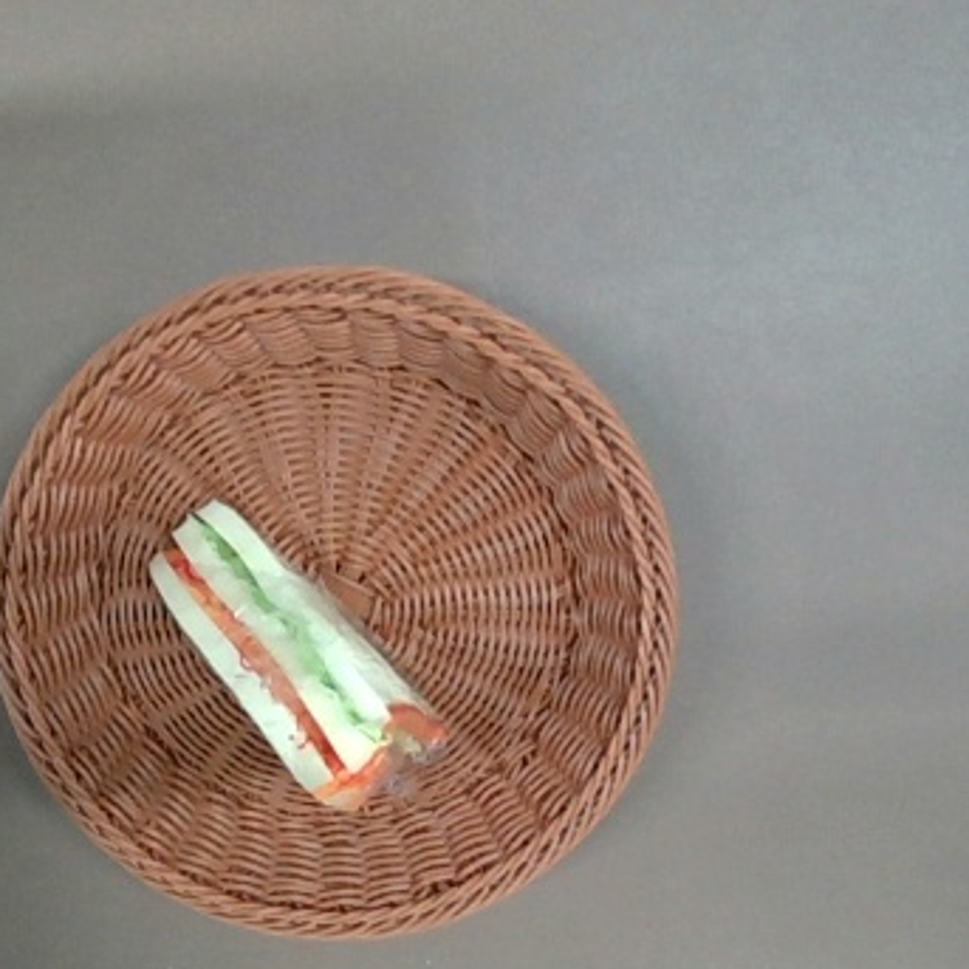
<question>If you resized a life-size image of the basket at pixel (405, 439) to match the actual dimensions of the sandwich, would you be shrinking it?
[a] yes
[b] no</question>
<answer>a</answer>
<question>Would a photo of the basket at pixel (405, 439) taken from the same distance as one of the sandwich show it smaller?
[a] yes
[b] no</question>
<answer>b</answer>
